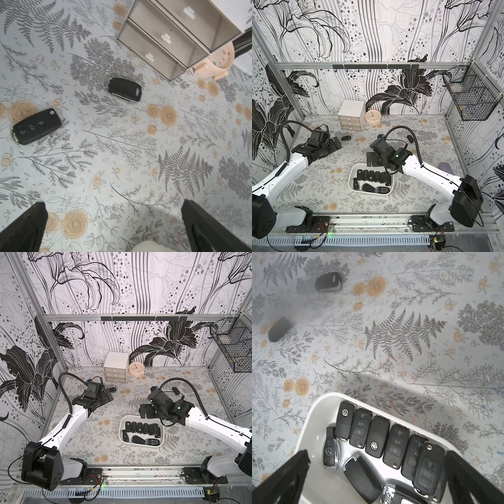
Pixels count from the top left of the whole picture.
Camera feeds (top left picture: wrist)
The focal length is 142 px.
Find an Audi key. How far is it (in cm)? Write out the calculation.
Location: (125, 90)
Edge pixels: (107, 83), (141, 94)
Span in the image = √((141 - 107)² + (94 - 83)²) = 36 px
Physical span ≈ 6.8 cm
Depth = focal length × physical span / span in the image = 142 × 6.8 / 36 = 26.8 cm
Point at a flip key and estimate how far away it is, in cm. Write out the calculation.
Location: (36, 126)
Edge pixels: (30, 116), (41, 137)
Span in the image = √((41 - 30)² + (137 - 116)²) = 24 px
Physical span ≈ 3.5 cm
Depth = focal length × physical span / span in the image = 142 × 3.5 / 24 = 20.7 cm
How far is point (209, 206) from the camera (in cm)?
31.9
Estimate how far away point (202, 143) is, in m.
0.34
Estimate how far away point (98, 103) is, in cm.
26.7
